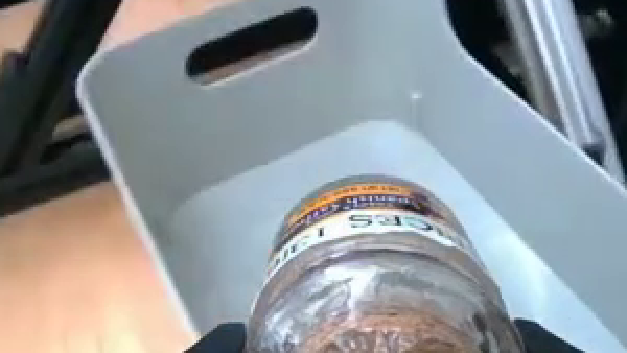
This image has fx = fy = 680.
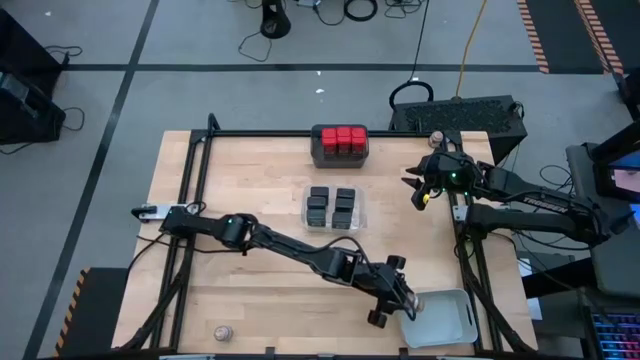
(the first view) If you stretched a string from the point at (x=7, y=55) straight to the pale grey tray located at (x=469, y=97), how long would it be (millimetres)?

about 184 mm

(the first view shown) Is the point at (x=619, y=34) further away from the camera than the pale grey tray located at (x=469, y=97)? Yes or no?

yes

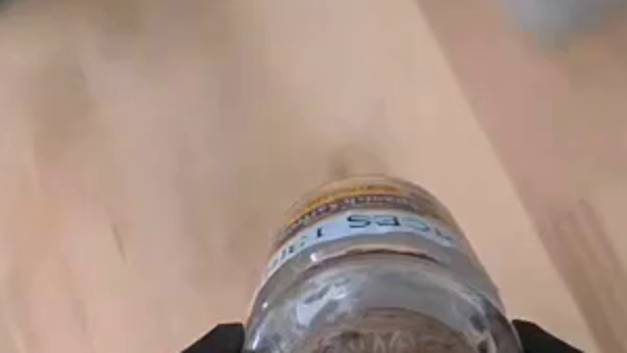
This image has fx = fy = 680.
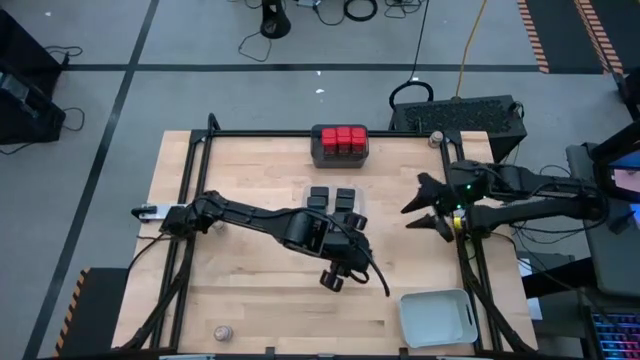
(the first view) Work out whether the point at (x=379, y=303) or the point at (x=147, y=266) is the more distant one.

the point at (x=147, y=266)

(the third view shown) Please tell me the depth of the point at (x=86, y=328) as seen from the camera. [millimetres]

about 365 mm

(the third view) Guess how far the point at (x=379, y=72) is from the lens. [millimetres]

about 354 mm

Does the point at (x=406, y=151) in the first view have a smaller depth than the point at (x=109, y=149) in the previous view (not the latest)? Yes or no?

yes

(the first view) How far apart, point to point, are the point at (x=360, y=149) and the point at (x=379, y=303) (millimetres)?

about 227 mm

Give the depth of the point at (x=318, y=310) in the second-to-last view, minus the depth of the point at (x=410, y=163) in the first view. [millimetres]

-213 mm

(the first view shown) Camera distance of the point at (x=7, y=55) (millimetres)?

about 277 mm

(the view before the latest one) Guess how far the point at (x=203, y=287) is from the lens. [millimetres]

about 350 mm

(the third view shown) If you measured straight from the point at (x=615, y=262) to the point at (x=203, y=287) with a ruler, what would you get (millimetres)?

about 198 mm

